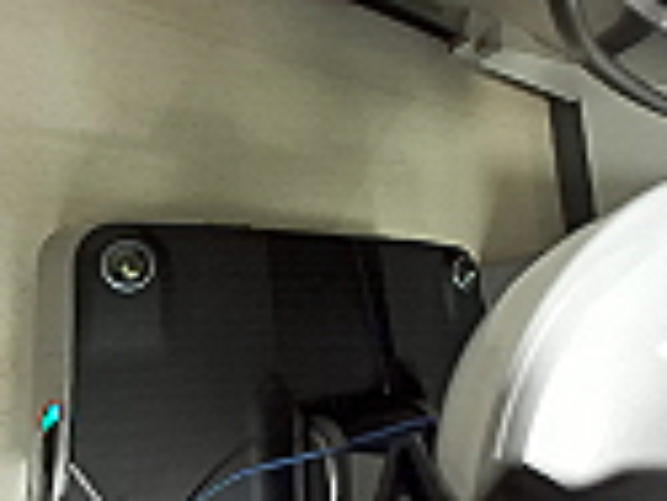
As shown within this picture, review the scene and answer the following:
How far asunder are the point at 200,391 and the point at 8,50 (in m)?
0.637

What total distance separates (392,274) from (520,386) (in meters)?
0.576

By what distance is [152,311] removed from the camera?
54.9 cm

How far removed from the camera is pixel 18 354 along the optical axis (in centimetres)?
72.1

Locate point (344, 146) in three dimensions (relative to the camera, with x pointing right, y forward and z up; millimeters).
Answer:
(25, 1107, 238)

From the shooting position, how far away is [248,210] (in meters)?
0.950

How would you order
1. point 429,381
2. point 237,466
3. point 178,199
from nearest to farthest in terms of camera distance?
point 237,466 < point 429,381 < point 178,199

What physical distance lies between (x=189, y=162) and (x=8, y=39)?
321mm

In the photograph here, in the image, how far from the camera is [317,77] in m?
1.093

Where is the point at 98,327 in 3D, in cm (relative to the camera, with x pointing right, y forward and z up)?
(-24.4, 51.8, -8.1)

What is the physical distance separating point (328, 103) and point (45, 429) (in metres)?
0.832

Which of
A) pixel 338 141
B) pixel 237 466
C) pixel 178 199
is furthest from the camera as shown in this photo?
pixel 338 141

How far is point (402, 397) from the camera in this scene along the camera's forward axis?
67.1 cm

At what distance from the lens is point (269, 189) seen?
3.224ft

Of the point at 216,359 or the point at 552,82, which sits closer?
the point at 216,359

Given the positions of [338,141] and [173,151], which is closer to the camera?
[173,151]

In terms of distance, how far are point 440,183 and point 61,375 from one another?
0.993m

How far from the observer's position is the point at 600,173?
1465 mm

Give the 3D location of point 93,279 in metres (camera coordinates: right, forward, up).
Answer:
(-0.253, 0.524, -0.031)

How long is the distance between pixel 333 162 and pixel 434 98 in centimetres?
41.9

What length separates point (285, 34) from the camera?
3.485ft

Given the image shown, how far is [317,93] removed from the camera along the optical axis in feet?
3.564

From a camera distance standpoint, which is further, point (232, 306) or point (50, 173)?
point (50, 173)
